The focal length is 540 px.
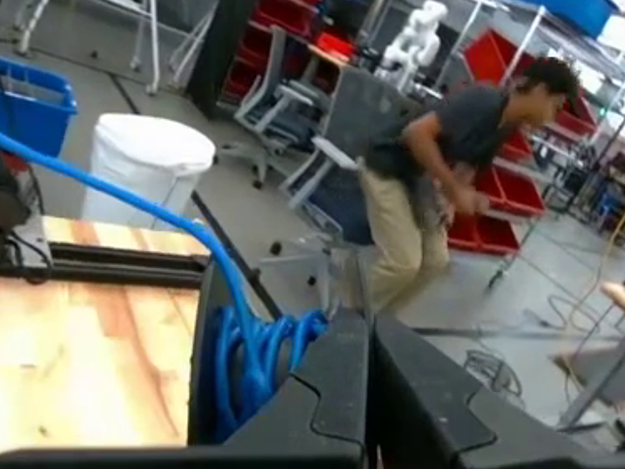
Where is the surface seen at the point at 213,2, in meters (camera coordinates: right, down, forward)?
(-0.915, -2.149, 5.035)

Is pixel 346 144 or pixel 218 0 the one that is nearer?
pixel 346 144

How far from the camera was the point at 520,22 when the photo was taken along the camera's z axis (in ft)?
9.806

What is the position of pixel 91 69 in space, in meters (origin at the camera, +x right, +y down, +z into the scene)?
(-1.857, -1.385, 4.562)

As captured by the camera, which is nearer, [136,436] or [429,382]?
[429,382]

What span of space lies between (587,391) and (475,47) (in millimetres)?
1978

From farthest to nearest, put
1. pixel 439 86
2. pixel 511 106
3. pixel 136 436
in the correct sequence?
pixel 439 86 > pixel 511 106 > pixel 136 436

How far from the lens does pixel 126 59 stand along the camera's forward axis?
5.003m

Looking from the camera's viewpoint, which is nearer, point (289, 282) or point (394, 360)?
point (394, 360)

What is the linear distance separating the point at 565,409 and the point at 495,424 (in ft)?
10.468

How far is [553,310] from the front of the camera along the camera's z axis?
4.155m

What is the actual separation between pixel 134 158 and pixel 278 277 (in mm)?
1127

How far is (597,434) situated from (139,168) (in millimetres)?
2544

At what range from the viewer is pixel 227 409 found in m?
0.105

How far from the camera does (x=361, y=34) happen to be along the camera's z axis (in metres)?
4.717

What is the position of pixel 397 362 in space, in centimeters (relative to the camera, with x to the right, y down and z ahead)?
(1.3, 1.9, 8.1)

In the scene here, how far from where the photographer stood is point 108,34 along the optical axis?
16.754 ft

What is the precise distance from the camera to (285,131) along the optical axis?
3876 mm

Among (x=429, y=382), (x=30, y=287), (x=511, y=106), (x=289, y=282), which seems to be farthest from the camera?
(x=289, y=282)

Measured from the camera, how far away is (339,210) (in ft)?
7.932

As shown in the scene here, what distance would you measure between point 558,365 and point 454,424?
3656 millimetres

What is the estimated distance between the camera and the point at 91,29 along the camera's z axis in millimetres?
5063

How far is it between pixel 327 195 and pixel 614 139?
3.566m
